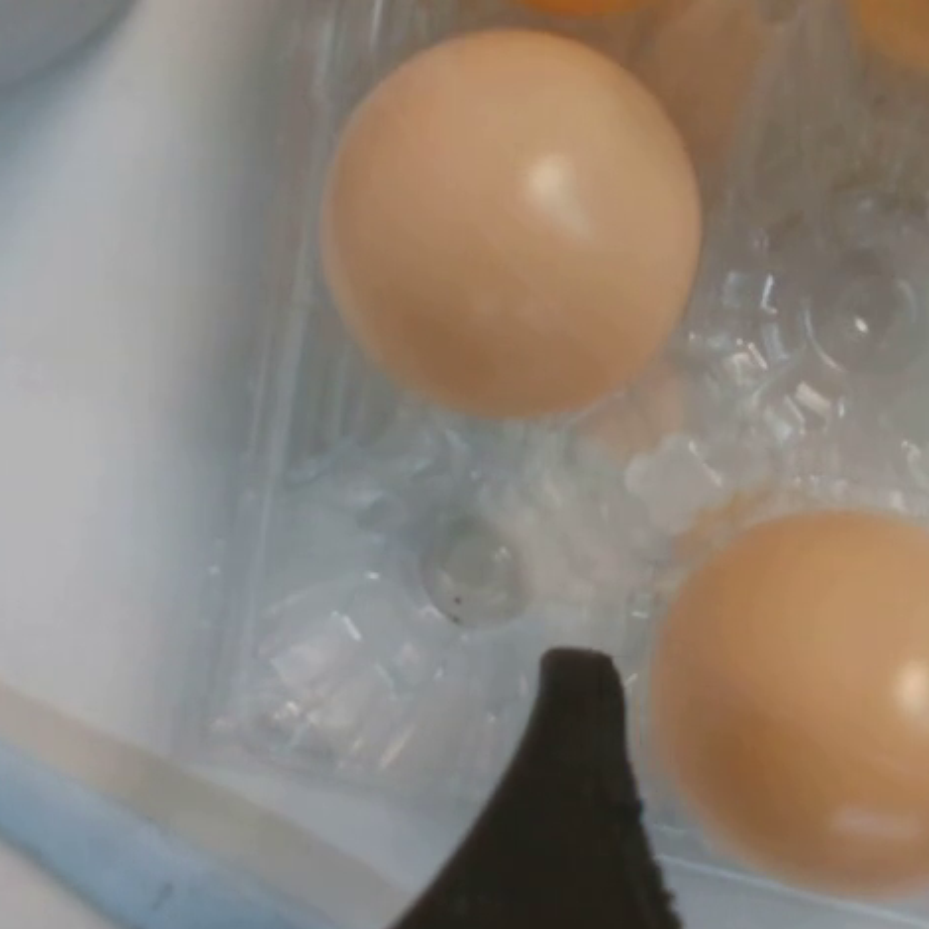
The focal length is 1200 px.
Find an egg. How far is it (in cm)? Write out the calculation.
Position in the image: (848, 698)
Edge pixels: (848, 512), (848, 894)
Apparent size = 894 − 512 = 382 px
True size ≈ 4.4 cm
Distance from the camera = focal length × true size ÷ apparent size = 1200 × 4.4 ÷ 382 = 13.8 cm
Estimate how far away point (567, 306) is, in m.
0.13
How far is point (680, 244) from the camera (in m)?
0.14
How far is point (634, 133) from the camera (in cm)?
13.2
